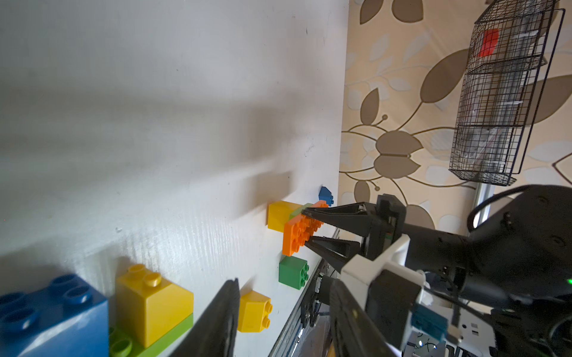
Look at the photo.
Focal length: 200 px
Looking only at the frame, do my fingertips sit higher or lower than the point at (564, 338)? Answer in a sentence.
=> In the frame, the fingertips appear higher than the point at (564, 338).
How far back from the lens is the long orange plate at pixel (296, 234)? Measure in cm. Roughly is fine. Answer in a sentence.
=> It's roughly 24 centimetres from the lens.
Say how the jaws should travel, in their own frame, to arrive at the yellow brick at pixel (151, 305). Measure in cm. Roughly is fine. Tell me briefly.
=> 7 centimetres left, 2 centimetres down and 1 centimetre forward.
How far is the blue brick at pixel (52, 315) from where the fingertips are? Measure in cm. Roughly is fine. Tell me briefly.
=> About 9 centimetres from the blue brick at pixel (52, 315).
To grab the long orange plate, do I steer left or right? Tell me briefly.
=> Right, judging by the image.
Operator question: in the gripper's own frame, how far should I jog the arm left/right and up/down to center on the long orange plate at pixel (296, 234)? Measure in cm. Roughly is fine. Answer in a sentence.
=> In the gripper's own frame, pointing the fingers straight at the long orange plate at pixel (296, 234) calls for a shift of 1 centimetre right and 8 centimetres down.
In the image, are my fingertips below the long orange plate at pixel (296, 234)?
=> Yes.
